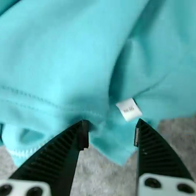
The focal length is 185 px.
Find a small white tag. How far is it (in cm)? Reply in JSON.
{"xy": [128, 109], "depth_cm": 13.4}
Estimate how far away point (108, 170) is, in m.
0.154
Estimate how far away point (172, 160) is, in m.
0.090
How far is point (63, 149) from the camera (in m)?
0.100
